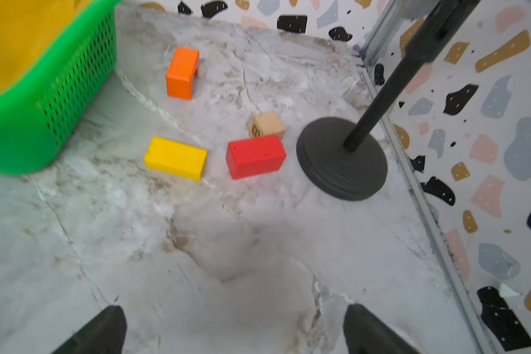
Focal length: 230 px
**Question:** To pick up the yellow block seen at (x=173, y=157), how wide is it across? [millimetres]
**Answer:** 32

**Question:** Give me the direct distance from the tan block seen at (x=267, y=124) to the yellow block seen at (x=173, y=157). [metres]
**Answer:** 0.109

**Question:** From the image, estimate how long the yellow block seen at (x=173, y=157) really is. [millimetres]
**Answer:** 59

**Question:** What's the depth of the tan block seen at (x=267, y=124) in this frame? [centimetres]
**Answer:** 26.2

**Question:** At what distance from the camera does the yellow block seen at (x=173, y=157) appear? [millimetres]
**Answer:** 239

